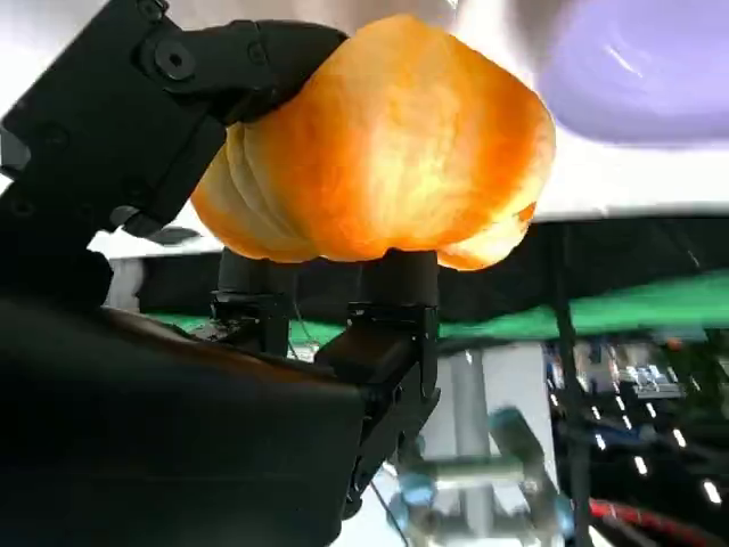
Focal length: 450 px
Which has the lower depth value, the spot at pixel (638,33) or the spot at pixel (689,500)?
The spot at pixel (638,33)

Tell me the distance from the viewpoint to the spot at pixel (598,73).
Approx. 0.173 m

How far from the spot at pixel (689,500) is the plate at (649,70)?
Approx. 5.082 m

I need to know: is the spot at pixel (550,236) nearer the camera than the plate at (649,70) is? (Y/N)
N

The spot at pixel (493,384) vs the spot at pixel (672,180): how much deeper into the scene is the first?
Approx. 1.096 m

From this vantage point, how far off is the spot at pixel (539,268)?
Approx. 0.741 m

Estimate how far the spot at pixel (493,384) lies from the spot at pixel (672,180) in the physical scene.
Approx. 1.188 m

